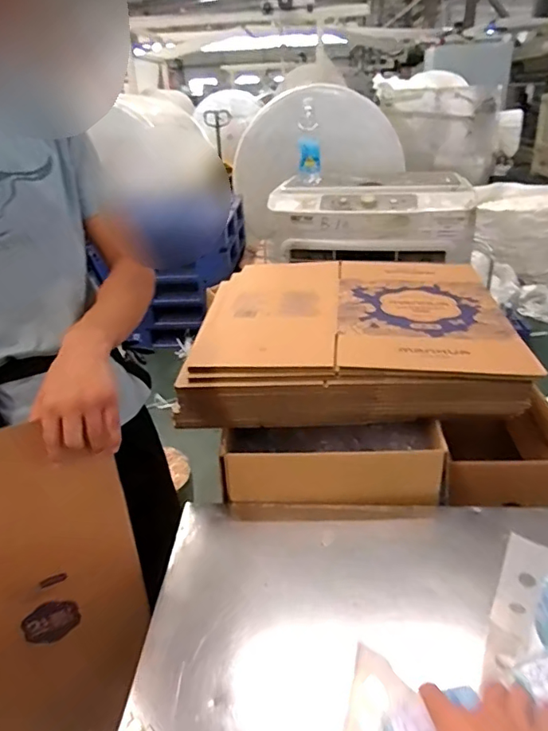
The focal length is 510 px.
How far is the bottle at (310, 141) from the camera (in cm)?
157.0
